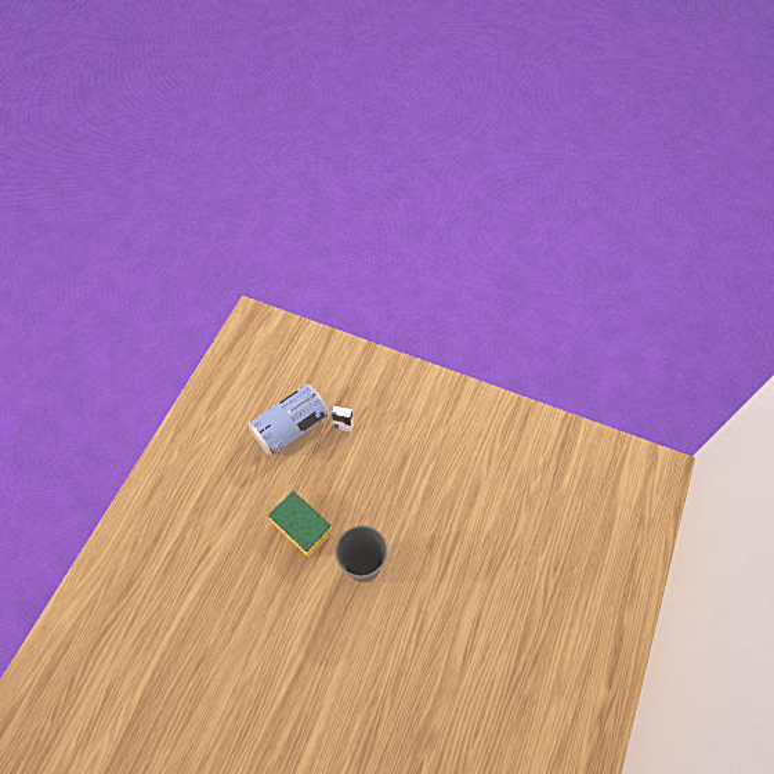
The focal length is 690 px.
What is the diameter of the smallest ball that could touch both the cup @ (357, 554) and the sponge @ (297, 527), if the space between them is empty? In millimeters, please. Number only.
40
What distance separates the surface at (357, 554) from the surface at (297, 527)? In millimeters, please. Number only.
103
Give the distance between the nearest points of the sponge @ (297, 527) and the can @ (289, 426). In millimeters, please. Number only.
76
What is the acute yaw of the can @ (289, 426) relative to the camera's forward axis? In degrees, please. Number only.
53
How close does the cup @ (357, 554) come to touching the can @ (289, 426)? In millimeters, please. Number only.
198
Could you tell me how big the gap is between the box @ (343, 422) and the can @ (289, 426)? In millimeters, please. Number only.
11
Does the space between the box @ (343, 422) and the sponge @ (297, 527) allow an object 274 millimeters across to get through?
no
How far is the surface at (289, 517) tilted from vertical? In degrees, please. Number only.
90
